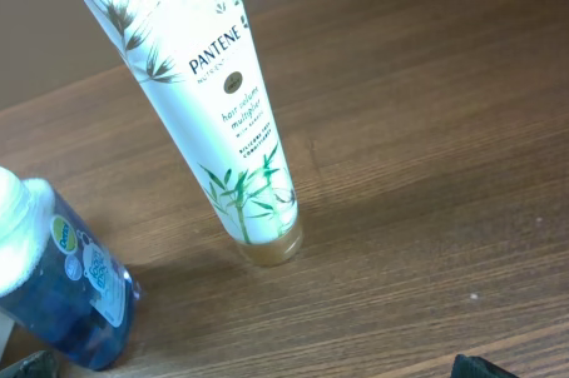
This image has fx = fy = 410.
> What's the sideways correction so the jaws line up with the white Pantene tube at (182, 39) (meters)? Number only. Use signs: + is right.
-0.032
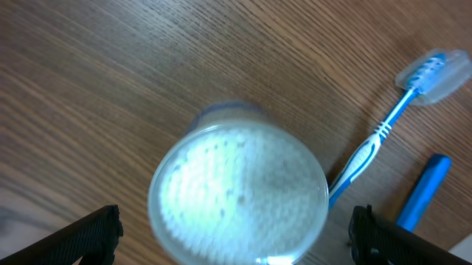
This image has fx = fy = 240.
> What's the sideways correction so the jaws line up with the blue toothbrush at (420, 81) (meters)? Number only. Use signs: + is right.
+0.124
